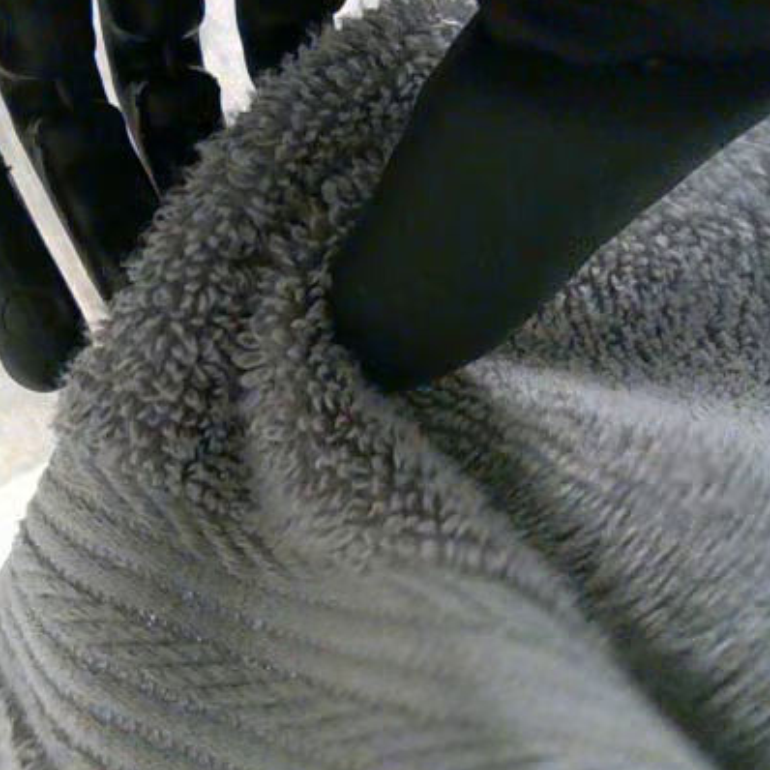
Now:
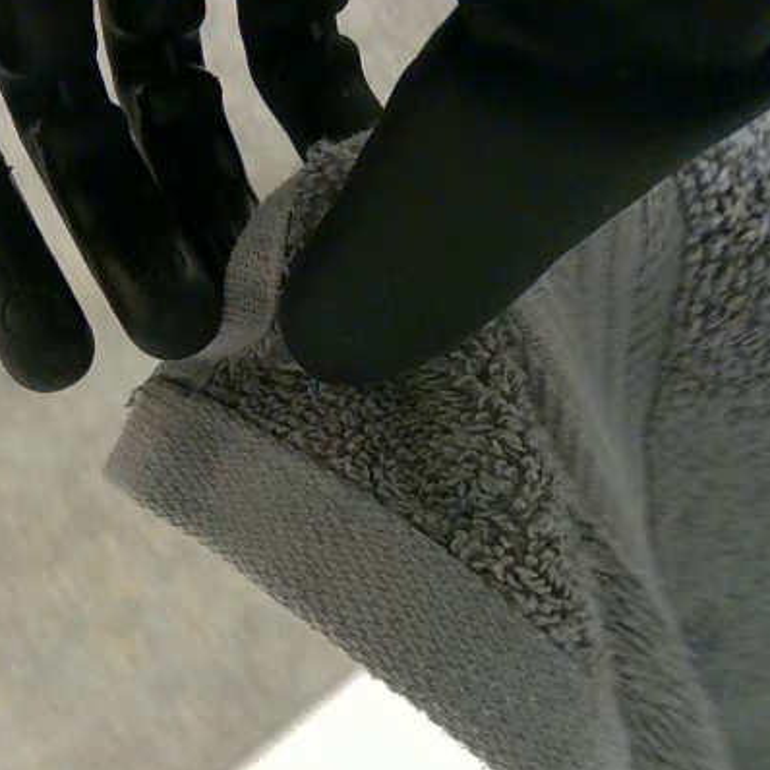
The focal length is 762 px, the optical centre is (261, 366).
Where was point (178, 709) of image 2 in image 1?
out of view
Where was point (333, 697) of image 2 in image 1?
out of view
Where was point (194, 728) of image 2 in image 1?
out of view
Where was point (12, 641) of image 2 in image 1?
out of view
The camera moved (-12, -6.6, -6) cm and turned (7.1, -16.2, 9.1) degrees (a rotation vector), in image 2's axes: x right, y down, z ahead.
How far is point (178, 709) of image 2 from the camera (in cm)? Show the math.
In image 1: out of view, so can't triangulate
Depth by eye ~ 66.2 cm
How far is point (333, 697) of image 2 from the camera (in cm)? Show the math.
In image 1: out of view, so can't triangulate
Depth by eye ~ 68.6 cm
